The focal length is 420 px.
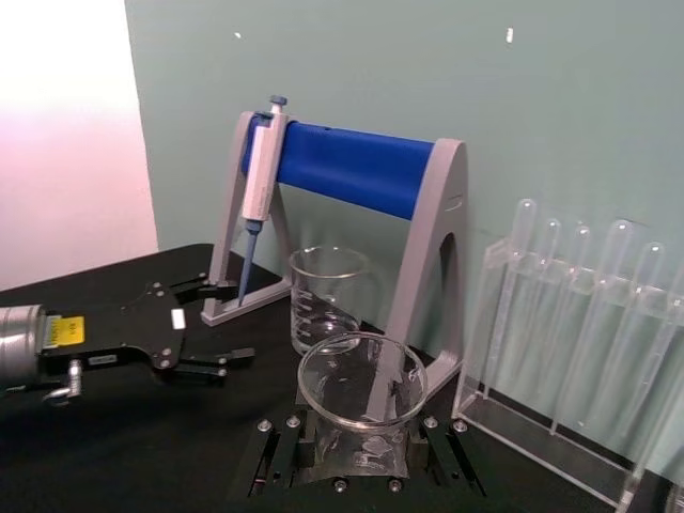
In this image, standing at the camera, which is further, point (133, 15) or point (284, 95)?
point (133, 15)

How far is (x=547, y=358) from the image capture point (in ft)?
1.36

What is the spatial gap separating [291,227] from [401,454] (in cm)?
53.4

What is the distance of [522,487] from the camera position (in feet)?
1.15

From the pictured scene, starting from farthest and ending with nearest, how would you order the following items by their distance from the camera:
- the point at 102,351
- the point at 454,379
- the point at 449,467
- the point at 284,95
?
1. the point at 284,95
2. the point at 454,379
3. the point at 102,351
4. the point at 449,467

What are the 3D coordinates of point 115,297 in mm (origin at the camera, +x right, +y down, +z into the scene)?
(-331, 61, 620)

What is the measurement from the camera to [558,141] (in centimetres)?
36.1

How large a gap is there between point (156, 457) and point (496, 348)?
0.32 metres

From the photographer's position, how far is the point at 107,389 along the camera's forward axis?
0.44 metres

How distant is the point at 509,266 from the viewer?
35.6 cm

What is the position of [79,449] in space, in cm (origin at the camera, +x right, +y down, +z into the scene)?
(-22.9, 17.0, 36.7)

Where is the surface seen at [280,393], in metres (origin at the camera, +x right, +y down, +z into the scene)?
(-0.062, 0.145, 0.444)

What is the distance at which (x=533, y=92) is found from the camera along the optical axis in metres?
0.36

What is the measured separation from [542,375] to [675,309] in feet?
0.54

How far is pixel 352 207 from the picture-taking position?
555 millimetres

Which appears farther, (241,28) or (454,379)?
(241,28)

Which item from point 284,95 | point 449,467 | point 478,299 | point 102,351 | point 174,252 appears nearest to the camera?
point 449,467

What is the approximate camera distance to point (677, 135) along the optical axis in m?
0.30

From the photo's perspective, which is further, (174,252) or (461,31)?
(174,252)

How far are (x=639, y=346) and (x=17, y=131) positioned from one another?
0.99m

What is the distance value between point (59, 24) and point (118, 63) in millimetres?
111

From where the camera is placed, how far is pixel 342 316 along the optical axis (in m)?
0.48

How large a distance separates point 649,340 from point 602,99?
0.20 metres
